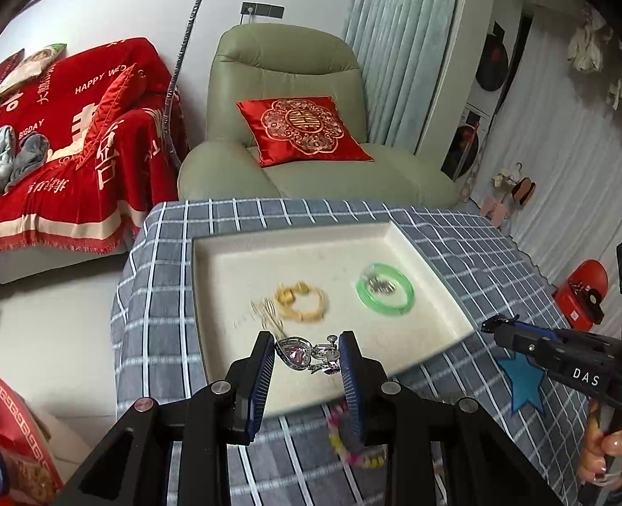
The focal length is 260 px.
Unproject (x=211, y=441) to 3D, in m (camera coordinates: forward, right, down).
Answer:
(0.048, -0.025, 0.046)

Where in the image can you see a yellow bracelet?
[302,303]

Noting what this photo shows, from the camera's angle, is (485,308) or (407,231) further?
(407,231)

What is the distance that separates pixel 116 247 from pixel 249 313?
0.673 meters

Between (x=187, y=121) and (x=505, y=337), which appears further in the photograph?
(x=187, y=121)

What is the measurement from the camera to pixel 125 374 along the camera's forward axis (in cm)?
17.2

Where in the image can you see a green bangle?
(385, 288)

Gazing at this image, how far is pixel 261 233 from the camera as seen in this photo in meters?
0.312

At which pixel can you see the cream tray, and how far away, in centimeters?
[236,253], 31.3 centimeters

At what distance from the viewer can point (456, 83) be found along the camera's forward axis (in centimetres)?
95.3

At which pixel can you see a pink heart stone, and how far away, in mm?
(299, 356), 121 mm

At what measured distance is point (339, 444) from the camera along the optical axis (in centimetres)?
16.9

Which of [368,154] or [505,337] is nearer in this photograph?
[505,337]

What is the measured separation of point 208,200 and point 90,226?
56.4 cm

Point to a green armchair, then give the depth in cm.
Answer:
(286, 123), 82.8 cm

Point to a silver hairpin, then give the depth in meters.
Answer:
(268, 314), 0.256 meters

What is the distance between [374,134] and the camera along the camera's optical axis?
1.259 m

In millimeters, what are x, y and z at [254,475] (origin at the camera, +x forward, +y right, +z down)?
(141, -44, 170)

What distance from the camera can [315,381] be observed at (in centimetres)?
21.2

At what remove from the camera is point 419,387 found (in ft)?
0.728

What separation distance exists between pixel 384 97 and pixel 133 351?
4.593 ft

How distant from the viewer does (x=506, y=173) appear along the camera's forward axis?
1688 millimetres

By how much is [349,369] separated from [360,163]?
878 millimetres
